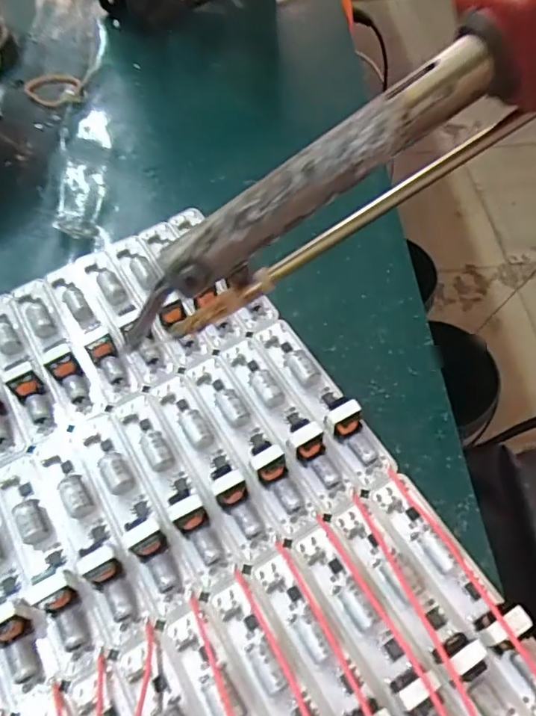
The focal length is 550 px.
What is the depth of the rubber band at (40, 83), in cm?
31.9
